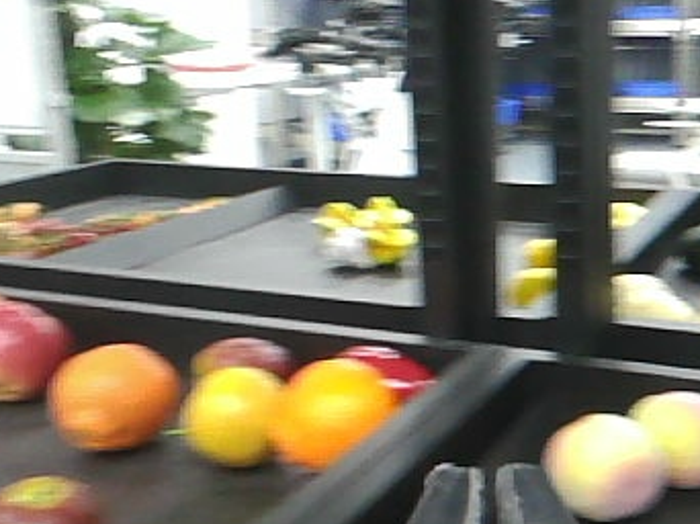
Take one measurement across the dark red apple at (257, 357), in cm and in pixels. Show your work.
Physical size: about 9.1 cm
Edges: (193, 356), (293, 358)
Apparent size = sqrt((293 - 193)^2 + (358 - 356)^2) = 100 px
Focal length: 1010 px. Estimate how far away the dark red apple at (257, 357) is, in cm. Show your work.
Distance = focal length * physical size / apparent size = 1010 * 9.1 / 100 = 91.9 cm
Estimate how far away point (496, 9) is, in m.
0.905
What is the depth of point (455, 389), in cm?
83.7
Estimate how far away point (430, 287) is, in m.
0.951
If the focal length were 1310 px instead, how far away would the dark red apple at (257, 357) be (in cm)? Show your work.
Distance = focal length * physical size / apparent size = 1310 * 9.1 / 100 = 119.2 cm
